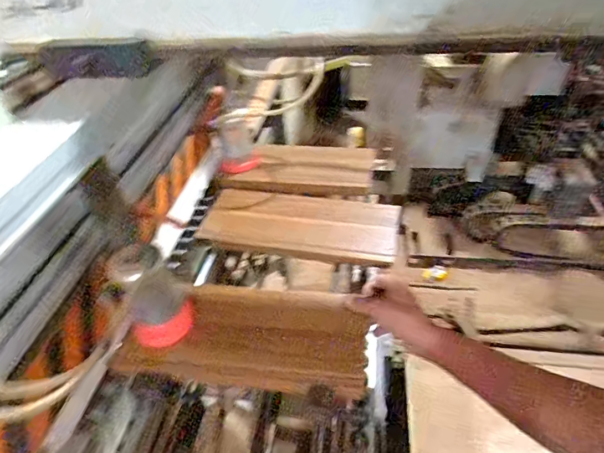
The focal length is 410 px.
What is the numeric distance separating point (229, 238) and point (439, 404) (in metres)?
0.772

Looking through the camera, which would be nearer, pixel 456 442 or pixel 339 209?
pixel 339 209

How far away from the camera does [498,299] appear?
1459 mm

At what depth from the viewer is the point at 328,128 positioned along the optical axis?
1056mm

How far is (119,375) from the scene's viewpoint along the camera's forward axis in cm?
53.6

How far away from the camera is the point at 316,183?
82.6cm

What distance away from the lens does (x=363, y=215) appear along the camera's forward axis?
716 millimetres

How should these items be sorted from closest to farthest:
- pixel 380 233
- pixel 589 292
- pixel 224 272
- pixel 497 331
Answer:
pixel 380 233 → pixel 224 272 → pixel 589 292 → pixel 497 331

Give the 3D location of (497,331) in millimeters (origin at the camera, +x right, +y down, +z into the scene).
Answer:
(729, 392, 1513)

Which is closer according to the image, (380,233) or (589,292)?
(380,233)

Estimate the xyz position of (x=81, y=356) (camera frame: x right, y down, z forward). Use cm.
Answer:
(-23.6, 14.0, 43.4)

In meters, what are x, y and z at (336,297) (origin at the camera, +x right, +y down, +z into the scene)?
(0.050, 0.104, 0.595)

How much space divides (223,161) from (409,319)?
53.3 centimetres

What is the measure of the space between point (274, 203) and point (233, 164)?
0.549 feet

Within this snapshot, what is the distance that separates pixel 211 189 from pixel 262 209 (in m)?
0.137

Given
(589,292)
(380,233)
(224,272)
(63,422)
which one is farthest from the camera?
(589,292)

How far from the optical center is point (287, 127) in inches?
42.61

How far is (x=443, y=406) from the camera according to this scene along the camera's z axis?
1.087m

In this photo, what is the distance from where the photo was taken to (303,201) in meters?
0.766

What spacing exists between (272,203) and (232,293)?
216mm

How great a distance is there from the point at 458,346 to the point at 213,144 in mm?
613

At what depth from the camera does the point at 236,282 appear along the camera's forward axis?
0.890 metres
